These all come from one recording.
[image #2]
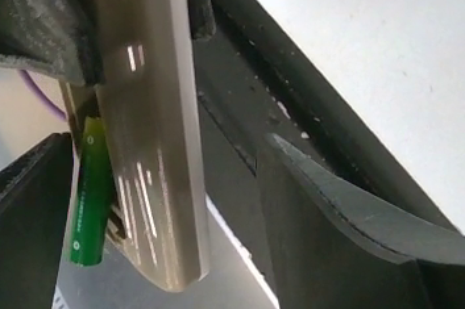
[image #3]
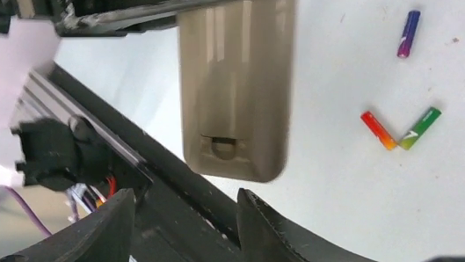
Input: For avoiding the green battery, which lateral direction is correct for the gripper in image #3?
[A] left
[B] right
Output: A
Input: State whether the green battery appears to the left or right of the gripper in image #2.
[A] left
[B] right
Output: A
